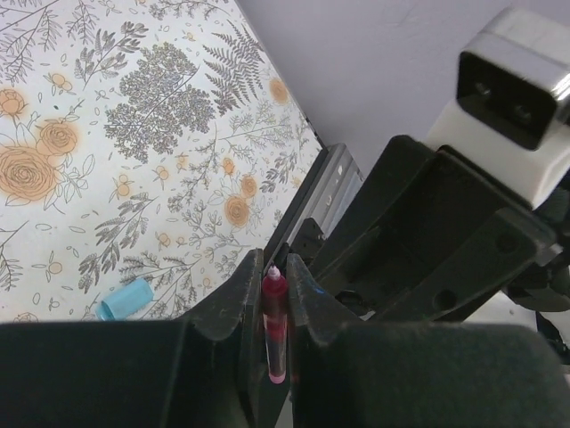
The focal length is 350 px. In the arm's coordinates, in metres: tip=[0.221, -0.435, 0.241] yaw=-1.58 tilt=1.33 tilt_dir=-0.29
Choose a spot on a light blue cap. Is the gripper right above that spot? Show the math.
Light blue cap: at (129, 299)
Where the gripper would land: (76, 292)
Gap right in the image ≈ 0.037 m
Gap up in the image ≈ -0.004 m
Image right, in the arm's axes = (cos(yaw), sin(yaw)) = (cos(-1.58), sin(-1.58)) = (-0.009, -1.000)
Image up, in the arm's axes = (-sin(yaw), cos(yaw)) = (1.000, -0.009)
Move = gap right × image right + gap up × image up = 0.037 × (-0.009, -1.000) + (-0.004) × (1.000, -0.009) = (-0.004, -0.037) m
Goal = tip + move = (0.221, -0.435) + (-0.004, -0.037) = (0.217, -0.472) m
Length of the move = √((-0.004)² + (-0.037)²) = 0.037 m
Lined up (within 0.02 m)? 0.037 ≥ 0.02, so no
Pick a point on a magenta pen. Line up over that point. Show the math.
Magenta pen: at (273, 285)
Where the gripper would land: (76, 292)
Gap right in the image ≈ -0.015 m (measured in the arm's xy plane; from this camera angle, the point appears right of the landing spot)
Gap up in the image ≈ -0.013 m
Image right, in the arm's axes = (cos(yaw), sin(yaw)) = (cos(-1.58), sin(-1.58)) = (-0.009, -1.000)
Image up, in the arm's axes = (-sin(yaw), cos(yaw)) = (1.000, -0.009)
Move = gap right × image right + gap up × image up = -0.015 × (-0.009, -1.000) + (-0.013) × (1.000, -0.009) = (-0.013, 0.015) m
Goal = tip + move = (0.221, -0.435) + (-0.013, 0.015) = (0.208, -0.420) m
Length of the move = √((-0.013)² + 0.015²) = 0.01985 m
Lined up to begin with (within 0.02 m)? 0.01985 < 0.02, so yes
